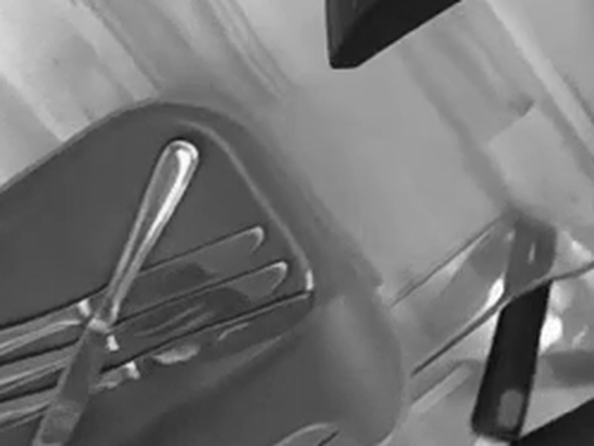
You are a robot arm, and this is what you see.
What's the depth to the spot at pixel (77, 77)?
Roughly 395 millimetres.
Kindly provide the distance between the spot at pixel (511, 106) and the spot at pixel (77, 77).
Roughly 233 millimetres.
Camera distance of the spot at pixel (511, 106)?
Roughly 431 millimetres.
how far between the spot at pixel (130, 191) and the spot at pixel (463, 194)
Roughly 184 millimetres.
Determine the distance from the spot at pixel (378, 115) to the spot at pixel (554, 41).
Roughly 100 millimetres.
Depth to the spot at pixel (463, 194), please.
Roughly 443 millimetres.
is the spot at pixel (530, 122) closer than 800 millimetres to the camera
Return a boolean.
True
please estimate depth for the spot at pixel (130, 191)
Roughly 412 millimetres.
